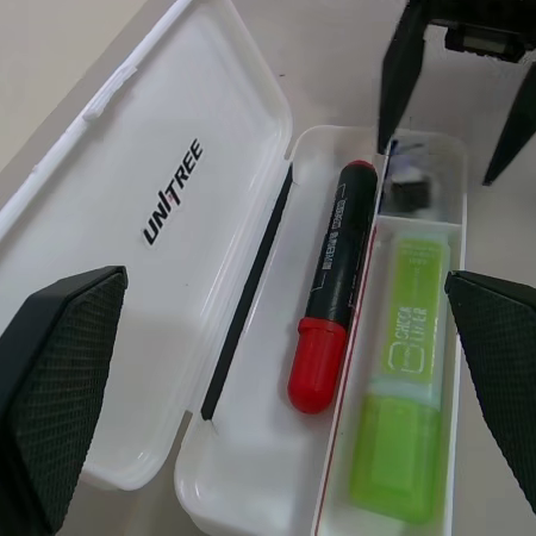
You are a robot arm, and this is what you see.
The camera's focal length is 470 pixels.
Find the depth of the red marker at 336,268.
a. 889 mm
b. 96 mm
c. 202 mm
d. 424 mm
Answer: c.
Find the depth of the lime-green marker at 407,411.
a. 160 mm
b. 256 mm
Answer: a.
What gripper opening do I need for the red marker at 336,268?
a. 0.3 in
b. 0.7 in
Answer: b.
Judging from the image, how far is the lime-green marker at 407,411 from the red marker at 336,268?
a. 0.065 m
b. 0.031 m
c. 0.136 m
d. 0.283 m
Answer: a.
